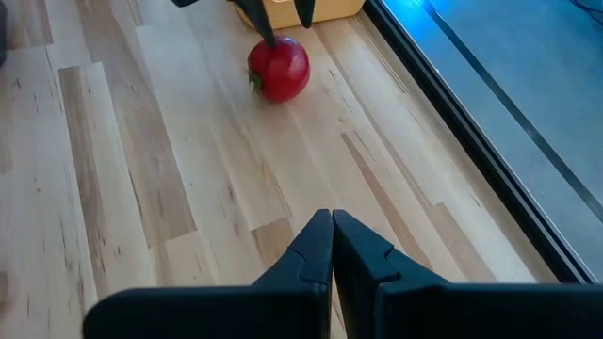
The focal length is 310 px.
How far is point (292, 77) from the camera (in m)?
0.32
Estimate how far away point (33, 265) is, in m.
0.25
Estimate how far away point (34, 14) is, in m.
0.36
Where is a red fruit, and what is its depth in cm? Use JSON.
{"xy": [277, 64], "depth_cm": 31.0}
